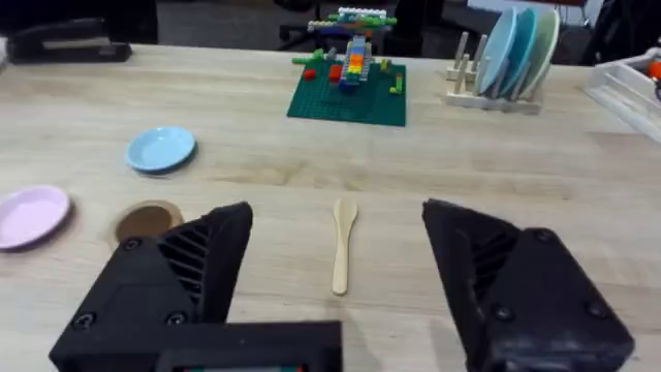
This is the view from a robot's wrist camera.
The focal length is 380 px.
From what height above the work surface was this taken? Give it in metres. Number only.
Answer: 0.308
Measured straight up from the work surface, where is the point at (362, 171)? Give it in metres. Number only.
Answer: 0.000
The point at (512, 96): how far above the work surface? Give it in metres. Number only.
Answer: 0.025
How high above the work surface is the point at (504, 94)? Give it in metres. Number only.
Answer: 0.024
